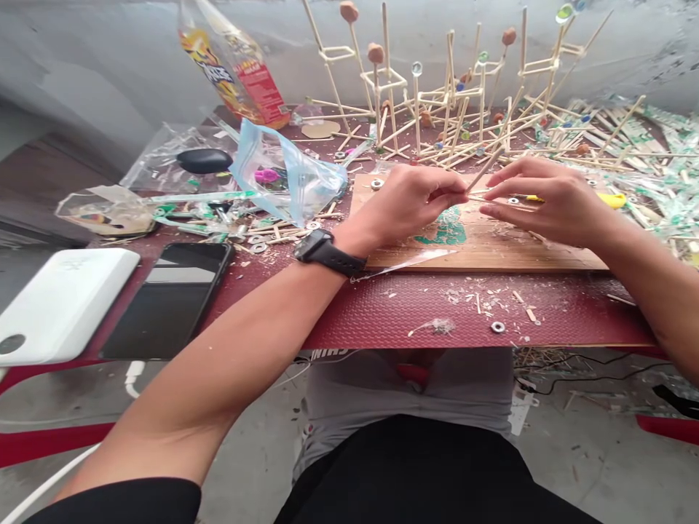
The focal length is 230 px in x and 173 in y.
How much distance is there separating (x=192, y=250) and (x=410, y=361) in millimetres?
688

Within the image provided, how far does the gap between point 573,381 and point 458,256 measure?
1.203 meters

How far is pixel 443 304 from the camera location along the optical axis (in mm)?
234

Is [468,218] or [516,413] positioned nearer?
[468,218]

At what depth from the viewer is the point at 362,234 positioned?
0.692 ft

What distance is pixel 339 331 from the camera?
0.250 metres

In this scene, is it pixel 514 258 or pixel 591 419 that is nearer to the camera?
pixel 514 258

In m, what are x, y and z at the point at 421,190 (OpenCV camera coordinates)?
(0.061, -0.083, 0.190)

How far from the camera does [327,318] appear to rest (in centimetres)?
26.3

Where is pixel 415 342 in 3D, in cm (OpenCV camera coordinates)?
(6.6, 10.7, 22.2)

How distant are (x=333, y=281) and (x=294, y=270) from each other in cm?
3.5

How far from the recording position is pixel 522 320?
0.205m

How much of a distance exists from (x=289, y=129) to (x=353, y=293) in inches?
16.89

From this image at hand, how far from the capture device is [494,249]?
234 millimetres

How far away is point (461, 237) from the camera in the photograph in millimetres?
253

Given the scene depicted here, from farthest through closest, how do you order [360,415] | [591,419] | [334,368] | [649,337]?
[591,419], [334,368], [360,415], [649,337]

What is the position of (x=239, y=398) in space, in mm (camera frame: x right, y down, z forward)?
(-84, 146, 214)

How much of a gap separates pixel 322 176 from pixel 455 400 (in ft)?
1.955

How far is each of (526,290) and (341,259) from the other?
8.26 inches

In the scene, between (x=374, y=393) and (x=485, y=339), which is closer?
(x=485, y=339)

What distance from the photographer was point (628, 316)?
17.8cm

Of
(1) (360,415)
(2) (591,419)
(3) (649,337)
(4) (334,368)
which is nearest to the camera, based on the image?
(3) (649,337)

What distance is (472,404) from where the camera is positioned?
41.8 cm
